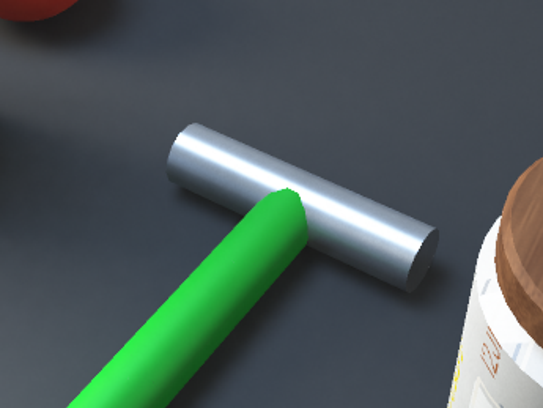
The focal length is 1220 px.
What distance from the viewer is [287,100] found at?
21.72 inches

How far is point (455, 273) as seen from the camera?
47.8 centimetres

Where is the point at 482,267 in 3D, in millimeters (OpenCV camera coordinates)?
(54, 16, 317)

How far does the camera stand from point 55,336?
45.1 centimetres

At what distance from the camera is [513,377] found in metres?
0.299

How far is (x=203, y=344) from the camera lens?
427mm

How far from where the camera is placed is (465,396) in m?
0.332

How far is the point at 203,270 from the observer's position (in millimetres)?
444

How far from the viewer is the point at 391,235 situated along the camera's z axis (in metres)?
0.457

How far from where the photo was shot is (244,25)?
0.591 metres
